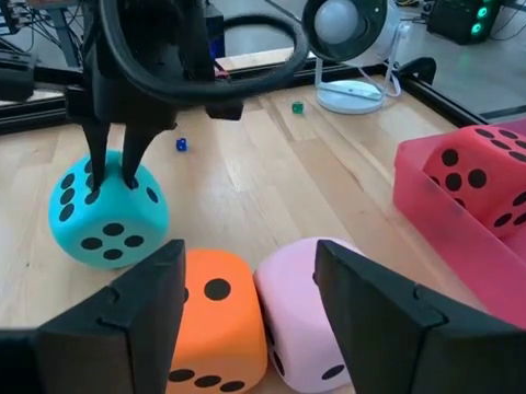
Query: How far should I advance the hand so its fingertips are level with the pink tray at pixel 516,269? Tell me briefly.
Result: 4.6 in along the approach axis.
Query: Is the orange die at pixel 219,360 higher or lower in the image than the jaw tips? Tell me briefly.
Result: In the image, the orange die at pixel 219,360 appears lower than the jaw tips.
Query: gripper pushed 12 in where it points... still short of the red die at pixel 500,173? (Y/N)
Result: N
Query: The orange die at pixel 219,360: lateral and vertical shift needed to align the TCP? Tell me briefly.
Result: Jog 0.5 in left and 4.4 in down.
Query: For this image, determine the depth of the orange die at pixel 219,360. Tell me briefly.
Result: The orange die at pixel 219,360 sits about 8.4 in away.
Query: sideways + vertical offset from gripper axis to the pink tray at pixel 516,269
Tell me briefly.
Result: Shift 7.7 in right and 3.2 in down.
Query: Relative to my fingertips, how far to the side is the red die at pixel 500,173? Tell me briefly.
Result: Around 8.3 in right.
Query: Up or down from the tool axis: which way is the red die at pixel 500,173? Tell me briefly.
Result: Go down.
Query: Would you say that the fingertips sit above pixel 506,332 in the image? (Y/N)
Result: Y.
